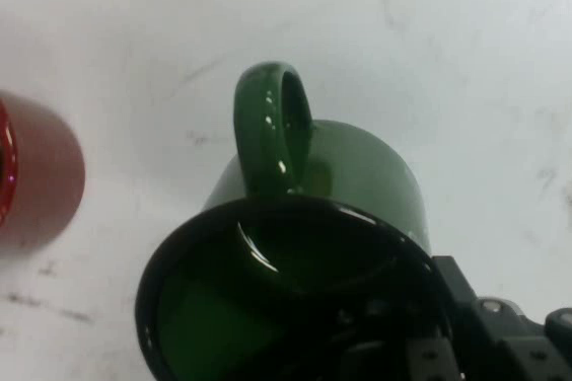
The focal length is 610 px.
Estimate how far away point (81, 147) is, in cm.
34.3
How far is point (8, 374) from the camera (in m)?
0.34
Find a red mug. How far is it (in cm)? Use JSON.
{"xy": [36, 183], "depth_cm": 28.6}
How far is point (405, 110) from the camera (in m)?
0.34
